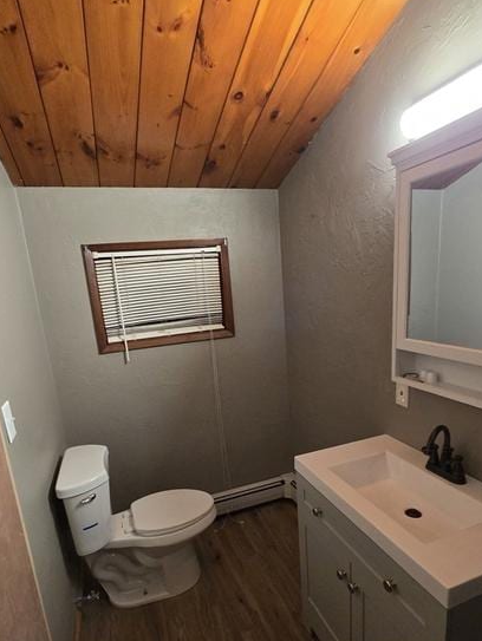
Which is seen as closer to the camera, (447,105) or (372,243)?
(447,105)

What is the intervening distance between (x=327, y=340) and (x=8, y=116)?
5.56 ft

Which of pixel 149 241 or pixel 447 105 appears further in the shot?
pixel 149 241

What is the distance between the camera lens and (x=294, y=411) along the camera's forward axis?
7.97ft

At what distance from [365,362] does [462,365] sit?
536 mm

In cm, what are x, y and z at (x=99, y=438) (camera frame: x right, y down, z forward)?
(-85, 72, 207)

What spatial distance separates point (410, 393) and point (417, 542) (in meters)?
0.64

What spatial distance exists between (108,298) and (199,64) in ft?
3.97

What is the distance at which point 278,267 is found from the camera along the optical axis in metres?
2.39

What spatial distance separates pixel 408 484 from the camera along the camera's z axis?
1.29 m

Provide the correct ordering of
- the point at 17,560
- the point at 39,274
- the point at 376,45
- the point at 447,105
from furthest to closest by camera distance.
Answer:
the point at 39,274 > the point at 376,45 > the point at 447,105 > the point at 17,560

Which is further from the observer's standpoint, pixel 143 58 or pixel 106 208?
pixel 106 208

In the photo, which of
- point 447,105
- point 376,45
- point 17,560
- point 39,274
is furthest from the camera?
point 39,274

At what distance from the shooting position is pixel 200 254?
224 centimetres

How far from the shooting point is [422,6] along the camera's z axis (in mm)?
1303

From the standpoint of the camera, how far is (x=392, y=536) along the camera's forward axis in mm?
906

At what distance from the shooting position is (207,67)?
4.77ft

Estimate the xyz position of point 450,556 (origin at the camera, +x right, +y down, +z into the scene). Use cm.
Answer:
(52, 59, 81)

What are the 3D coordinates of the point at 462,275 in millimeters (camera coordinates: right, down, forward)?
(722, -134, 1200)

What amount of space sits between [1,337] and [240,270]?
55.3 inches

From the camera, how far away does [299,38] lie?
1399 mm

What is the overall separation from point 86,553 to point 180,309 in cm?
138

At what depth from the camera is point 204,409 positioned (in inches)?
90.5
